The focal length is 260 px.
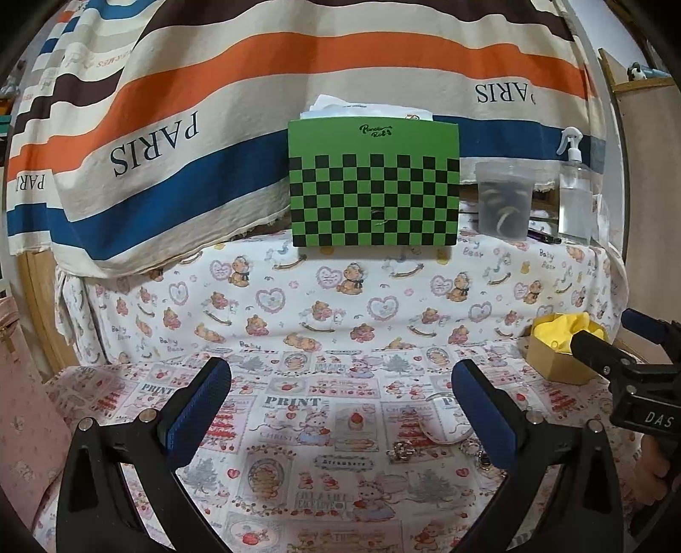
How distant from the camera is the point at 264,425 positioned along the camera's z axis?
0.200 meters

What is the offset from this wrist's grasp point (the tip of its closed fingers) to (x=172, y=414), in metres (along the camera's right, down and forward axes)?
(-0.053, 0.007, -0.068)

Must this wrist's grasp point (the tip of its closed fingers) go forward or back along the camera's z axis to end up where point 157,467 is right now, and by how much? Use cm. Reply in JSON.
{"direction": "back", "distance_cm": 8.8}

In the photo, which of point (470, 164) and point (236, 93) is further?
point (470, 164)

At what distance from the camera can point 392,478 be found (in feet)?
0.489

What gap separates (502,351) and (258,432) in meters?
0.309

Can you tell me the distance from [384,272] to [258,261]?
0.144 metres

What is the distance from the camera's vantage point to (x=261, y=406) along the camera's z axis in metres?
0.223

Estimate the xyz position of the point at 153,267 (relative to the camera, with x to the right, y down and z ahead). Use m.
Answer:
(-0.244, -0.021, 0.282)

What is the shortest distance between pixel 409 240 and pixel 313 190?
0.108 meters

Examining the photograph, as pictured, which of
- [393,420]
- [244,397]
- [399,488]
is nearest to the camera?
[399,488]

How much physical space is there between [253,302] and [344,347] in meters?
0.126

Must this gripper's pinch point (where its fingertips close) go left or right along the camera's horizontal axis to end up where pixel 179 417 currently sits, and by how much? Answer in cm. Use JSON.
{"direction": "left", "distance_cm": 4.9}

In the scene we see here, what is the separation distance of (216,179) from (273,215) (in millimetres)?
91

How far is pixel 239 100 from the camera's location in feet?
0.745

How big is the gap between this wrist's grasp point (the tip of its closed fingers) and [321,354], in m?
0.194

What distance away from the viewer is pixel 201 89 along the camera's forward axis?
0.212 meters

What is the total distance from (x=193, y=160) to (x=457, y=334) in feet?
1.281

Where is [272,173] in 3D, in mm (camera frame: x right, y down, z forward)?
(-82, -136, 295)

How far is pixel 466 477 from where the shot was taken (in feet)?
0.451

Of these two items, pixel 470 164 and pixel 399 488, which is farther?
pixel 470 164

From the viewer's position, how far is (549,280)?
0.933 ft

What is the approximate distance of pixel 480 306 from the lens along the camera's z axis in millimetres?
302

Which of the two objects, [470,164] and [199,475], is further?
[470,164]

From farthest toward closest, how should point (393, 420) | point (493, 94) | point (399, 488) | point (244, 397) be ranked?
1. point (493, 94)
2. point (244, 397)
3. point (393, 420)
4. point (399, 488)

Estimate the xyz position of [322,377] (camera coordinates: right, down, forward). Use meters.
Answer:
(-0.018, 0.101, 0.271)

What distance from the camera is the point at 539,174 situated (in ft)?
1.004
